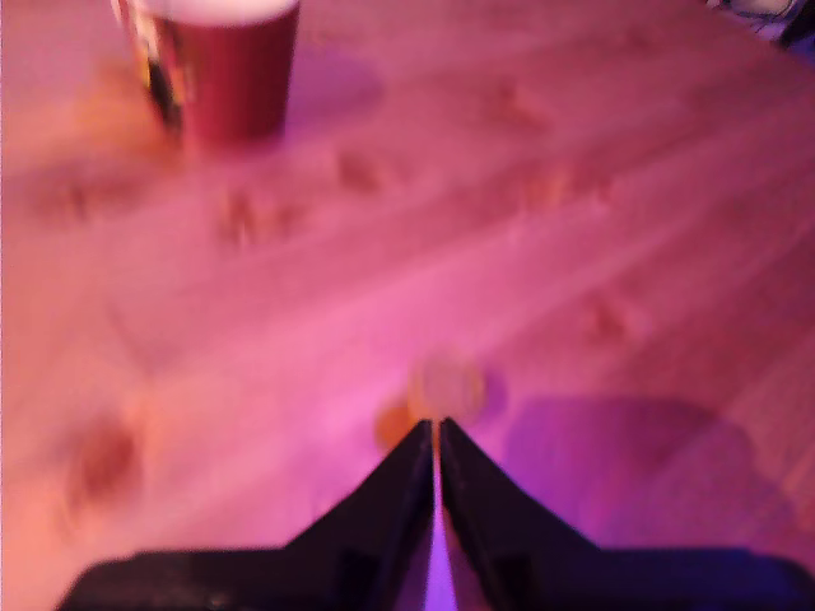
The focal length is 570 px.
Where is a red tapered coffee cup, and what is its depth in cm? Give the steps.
Pixel: (213, 57)
Edges: (141, 74), (289, 74)
Span in the image = 289 - 141 = 148 px
True span ≈ 6.6 cm
Distance = focal length * true span / span in the image = 570 * 6.6 / 148 = 25.4 cm
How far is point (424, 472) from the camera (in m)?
0.103
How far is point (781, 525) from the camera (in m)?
0.236
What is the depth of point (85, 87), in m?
0.311
